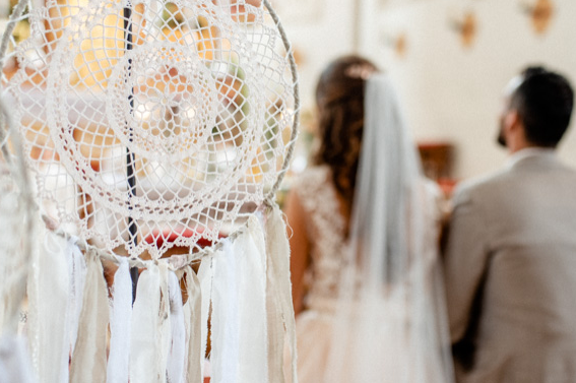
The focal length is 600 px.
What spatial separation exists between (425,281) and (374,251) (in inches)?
6.8

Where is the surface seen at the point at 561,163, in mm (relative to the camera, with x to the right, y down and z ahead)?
(784, -82, 1710)

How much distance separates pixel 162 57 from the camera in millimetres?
814

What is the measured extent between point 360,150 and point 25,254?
1.23 m

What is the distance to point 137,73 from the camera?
806 millimetres

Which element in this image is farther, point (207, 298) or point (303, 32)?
point (303, 32)

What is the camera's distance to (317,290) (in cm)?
174

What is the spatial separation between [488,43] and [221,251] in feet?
19.0

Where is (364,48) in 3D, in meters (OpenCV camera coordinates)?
(1.04, -1.95, 8.14)

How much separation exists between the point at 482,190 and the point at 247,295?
1.00 m

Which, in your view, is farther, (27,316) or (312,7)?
(312,7)

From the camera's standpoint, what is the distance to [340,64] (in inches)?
68.0

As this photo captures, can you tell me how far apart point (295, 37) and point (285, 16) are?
30cm

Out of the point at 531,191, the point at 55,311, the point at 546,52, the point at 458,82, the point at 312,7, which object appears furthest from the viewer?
the point at 312,7

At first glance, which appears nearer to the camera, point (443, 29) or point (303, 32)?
point (443, 29)

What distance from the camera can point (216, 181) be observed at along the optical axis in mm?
836

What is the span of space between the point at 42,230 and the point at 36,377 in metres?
0.19

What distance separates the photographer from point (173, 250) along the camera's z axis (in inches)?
41.9

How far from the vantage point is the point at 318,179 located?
5.65 ft

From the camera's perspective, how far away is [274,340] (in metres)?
0.84

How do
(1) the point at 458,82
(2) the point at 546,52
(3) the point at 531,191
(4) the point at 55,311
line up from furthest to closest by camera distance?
(1) the point at 458,82, (2) the point at 546,52, (3) the point at 531,191, (4) the point at 55,311

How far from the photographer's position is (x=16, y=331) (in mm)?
608

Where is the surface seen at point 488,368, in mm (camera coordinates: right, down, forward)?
(547, 483, 1643)
